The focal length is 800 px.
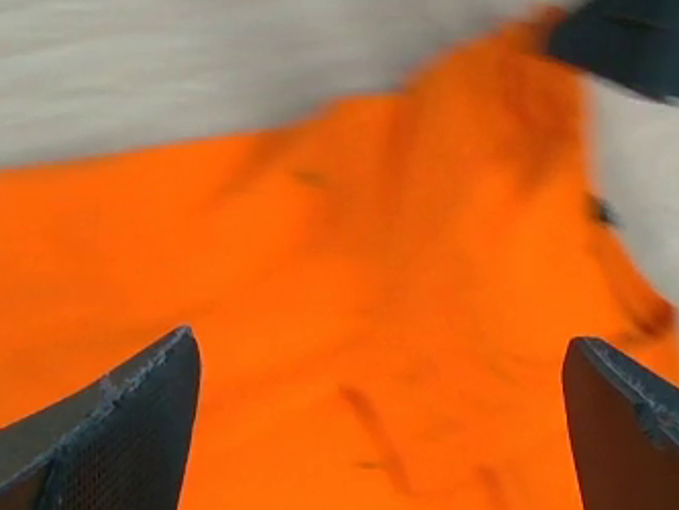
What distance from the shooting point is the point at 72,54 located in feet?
1.10

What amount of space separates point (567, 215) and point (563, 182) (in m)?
0.02

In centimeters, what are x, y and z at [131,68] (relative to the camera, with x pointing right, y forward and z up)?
(-8.8, 34.7, 7.9)

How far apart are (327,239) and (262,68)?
0.09 m

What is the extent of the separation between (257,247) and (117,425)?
0.24m

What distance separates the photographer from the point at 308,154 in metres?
0.37

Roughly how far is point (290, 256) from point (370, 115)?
0.08m

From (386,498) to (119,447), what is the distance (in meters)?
0.27

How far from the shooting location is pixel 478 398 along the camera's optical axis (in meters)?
0.39

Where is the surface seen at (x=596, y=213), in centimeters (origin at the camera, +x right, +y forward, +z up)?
(14.9, 45.4, 2.4)

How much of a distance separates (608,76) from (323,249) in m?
0.15

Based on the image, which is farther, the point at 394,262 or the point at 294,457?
the point at 394,262

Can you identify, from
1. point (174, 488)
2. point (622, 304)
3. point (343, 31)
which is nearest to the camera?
point (174, 488)

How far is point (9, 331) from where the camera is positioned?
299 millimetres

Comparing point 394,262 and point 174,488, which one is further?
point 394,262

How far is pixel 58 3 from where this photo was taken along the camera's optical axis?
1.110 feet

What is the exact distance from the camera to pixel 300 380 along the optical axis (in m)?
0.35

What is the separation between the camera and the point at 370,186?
0.38 meters

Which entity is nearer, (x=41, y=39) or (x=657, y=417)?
(x=657, y=417)

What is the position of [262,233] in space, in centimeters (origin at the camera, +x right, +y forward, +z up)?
(-3.3, 35.1, 0.9)

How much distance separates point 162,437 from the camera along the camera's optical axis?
12.8cm

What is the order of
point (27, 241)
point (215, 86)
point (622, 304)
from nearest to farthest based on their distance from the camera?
point (27, 241)
point (215, 86)
point (622, 304)

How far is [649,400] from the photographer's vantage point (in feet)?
0.35
